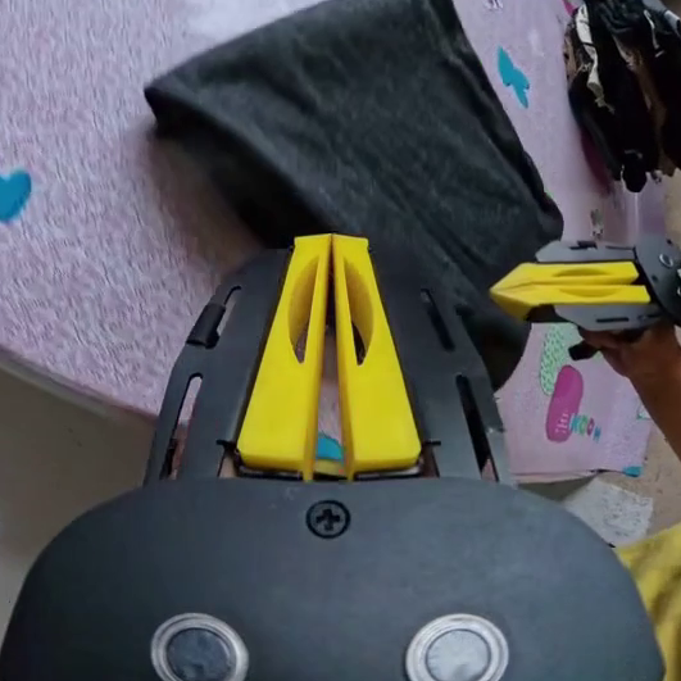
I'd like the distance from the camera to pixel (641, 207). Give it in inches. about 29 in
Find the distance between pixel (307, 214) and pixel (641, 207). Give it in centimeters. about 102 cm
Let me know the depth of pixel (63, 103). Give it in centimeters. about 14 cm
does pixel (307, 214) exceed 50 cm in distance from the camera no
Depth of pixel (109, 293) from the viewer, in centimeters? about 18 cm
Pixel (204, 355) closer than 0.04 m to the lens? no
